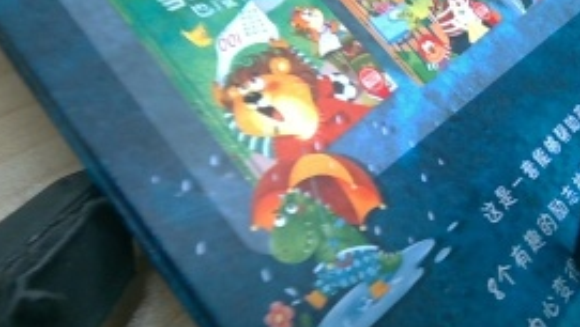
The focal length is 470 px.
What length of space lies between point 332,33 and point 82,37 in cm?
5.1

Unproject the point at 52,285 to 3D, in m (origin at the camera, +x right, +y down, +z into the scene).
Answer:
(-0.033, 0.017, 0.066)

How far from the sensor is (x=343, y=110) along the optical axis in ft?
0.311

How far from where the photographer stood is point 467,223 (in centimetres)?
9.2

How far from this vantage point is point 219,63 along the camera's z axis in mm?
91

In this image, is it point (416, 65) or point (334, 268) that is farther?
point (416, 65)

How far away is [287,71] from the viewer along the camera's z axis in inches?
3.72

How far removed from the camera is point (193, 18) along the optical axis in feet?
0.306

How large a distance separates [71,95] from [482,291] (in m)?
0.077

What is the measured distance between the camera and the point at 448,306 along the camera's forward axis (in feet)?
0.250

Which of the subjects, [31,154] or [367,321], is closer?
[367,321]

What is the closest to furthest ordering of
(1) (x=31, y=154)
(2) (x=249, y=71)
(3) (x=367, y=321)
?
(3) (x=367, y=321), (2) (x=249, y=71), (1) (x=31, y=154)

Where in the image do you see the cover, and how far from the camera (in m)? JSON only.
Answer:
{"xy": [446, 248], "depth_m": 0.088}

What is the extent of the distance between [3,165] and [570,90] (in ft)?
0.467

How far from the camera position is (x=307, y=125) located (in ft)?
0.297

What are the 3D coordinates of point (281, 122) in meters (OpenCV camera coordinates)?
(-0.002, -0.008, 0.089)

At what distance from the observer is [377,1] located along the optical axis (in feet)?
0.365

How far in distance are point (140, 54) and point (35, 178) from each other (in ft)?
0.157
